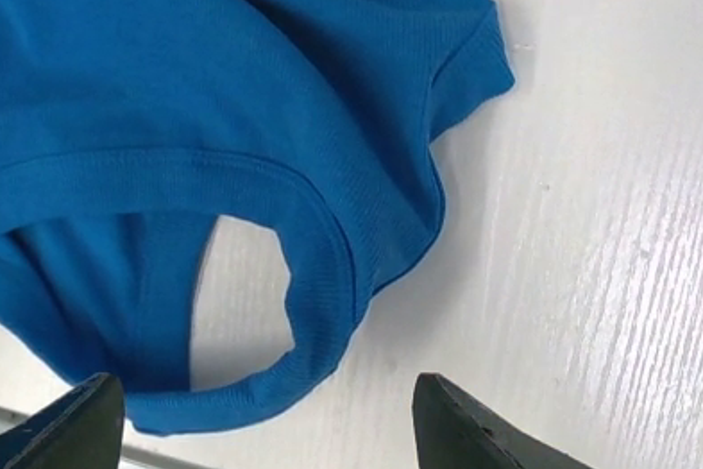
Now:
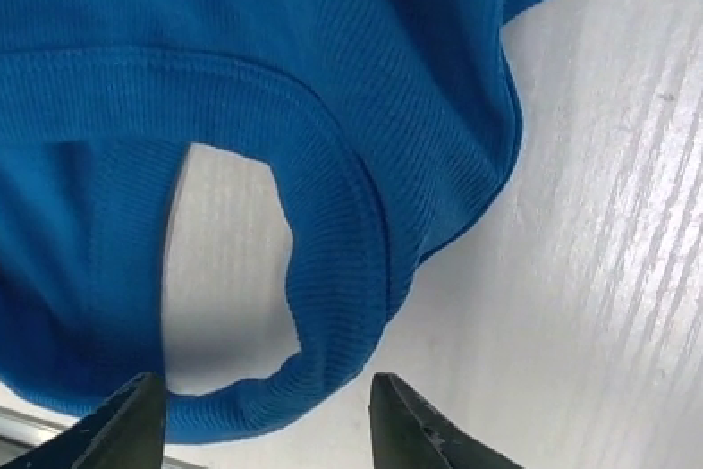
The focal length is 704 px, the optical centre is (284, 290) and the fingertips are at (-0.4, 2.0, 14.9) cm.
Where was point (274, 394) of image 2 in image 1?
[274, 378]
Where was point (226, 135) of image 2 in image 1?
[245, 209]
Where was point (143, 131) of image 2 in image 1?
[186, 206]
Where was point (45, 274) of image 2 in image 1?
[102, 312]
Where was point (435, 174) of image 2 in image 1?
[385, 231]
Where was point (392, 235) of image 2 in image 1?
[357, 269]
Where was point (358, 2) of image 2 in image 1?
[335, 121]
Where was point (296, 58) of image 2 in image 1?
[294, 157]
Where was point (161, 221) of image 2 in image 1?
[194, 272]
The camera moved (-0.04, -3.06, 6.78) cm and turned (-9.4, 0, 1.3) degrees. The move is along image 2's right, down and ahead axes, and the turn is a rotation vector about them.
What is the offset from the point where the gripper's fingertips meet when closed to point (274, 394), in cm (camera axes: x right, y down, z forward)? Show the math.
Match in image 1: (274, 378)
Lens distortion: small
Corrected for the turn = (274, 378) rotated by (9.4, 0, -1.3) degrees = (275, 262)
Parallax in y = 262 − 394 = -132 px
Pixels from centre = 262 − 290 = -28 px
Depth = (focal length × move down − pixels from centre × move ahead) ÷ parallax = (704 × (-3.06) − (-28) × 6.78) ÷ (-132) = (-2154.24 − (-189.84)) ÷ (-132) = -1964.4 ÷ (-132) = 14.9 cm
Right of the camera = (x − centre x) × depth ÷ focal length = (274 − 284) × 14.9 ÷ 704 = -0.2 cm
Down from the camera = (y − centre y) × depth ÷ focal length = (394 − 290) × 14.9 ÷ 704 = 2.2 cm
Offset = (right, down, depth) − fingertips = (-0.2, 2.2, 14.9) − (-0.4, 2.0, 14.9) = (0.2, 0.2, 0.0) cm
Between the fingers? yes
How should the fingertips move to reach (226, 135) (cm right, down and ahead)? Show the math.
Match in image 1: (245, 209)
Lens distortion: small
Corrected for the turn = (245, 209) rotated by (9.4, 0, -1.3) degrees = (240, 90)
Parallax in y = 90 − 135 = -45 px
Pixels from centre = 90 − 290 = -200 px
Depth = (focal length × move down − pixels from centre × move ahead) ÷ parallax = (704 × (-3.06) − (-200) × 6.78) ÷ (-45) = (-2154.24 − (-1356)) ÷ (-45) = -798.24 ÷ (-45) = 17.7 cm
Right of the camera = (x − centre x) × depth ÷ focal length = (226 − 284) × 17.7 ÷ 704 = -1.5 cm
Down from the camera = (y − centre y) × depth ÷ focal length = (135 − 290) × 17.7 ÷ 704 = -3.9 cm
Offset = (right, down, depth) − fingertips = (-1.5, -3.9, 17.7) − (-0.4, 2.0, 14.9) = (-1.1, -5.9, 2.8) cm
Between the fingers? no
